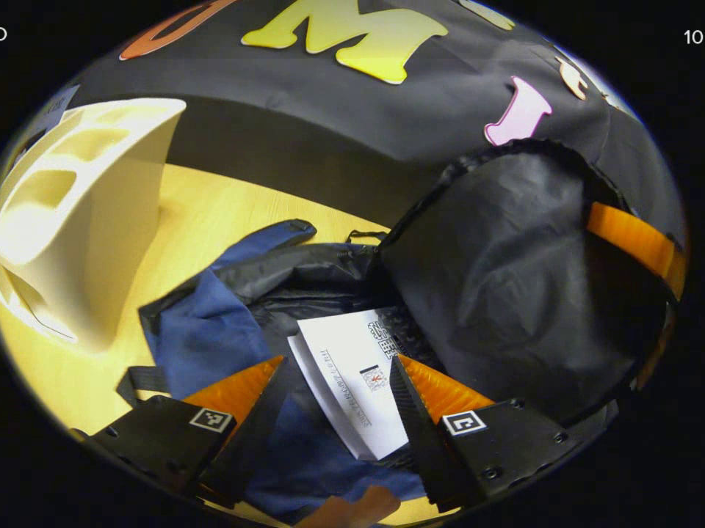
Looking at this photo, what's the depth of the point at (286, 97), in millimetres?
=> 244 mm
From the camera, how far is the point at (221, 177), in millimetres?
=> 353 mm
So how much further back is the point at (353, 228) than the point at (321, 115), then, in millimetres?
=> 200 mm
